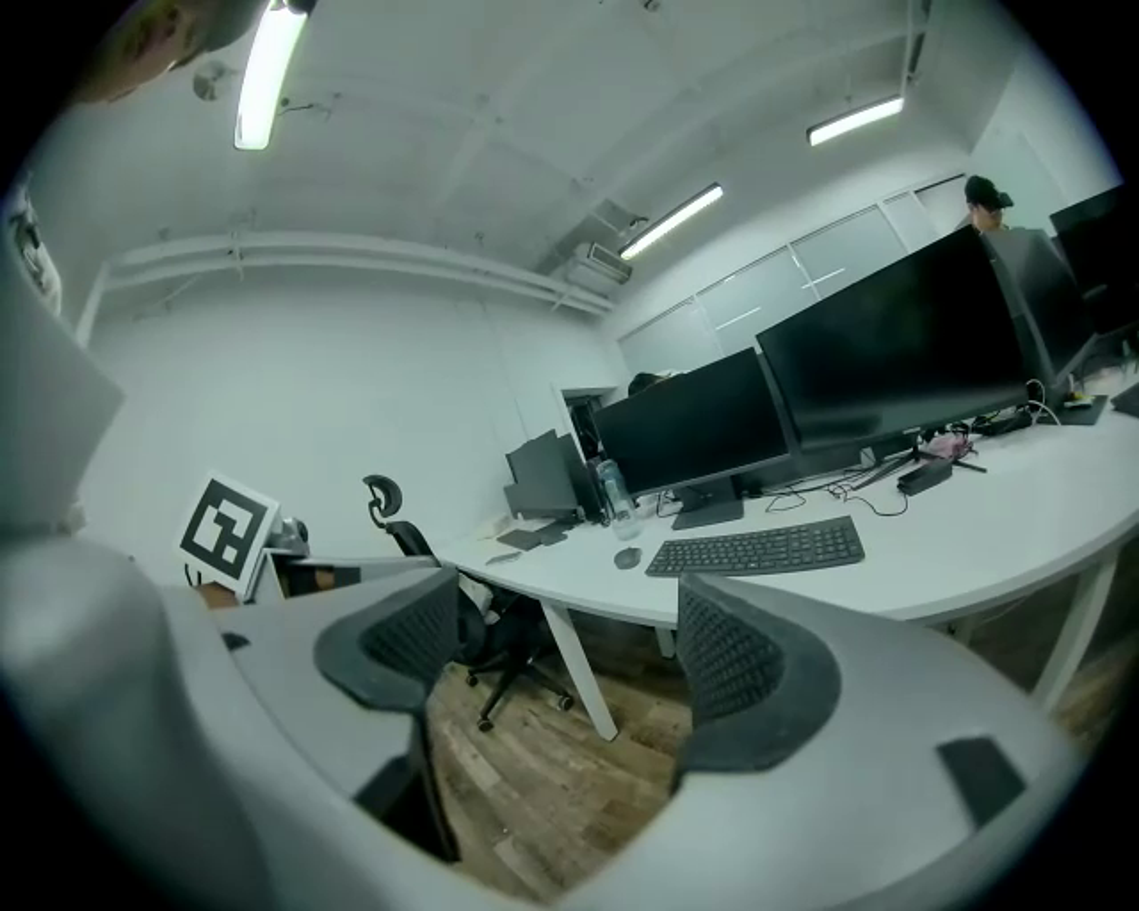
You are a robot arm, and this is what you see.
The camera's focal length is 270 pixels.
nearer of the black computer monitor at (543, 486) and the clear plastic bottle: clear plastic bottle
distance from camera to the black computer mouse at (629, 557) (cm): 63.5
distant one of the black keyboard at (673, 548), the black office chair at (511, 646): black office chair
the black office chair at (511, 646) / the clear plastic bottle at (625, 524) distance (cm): 74.2
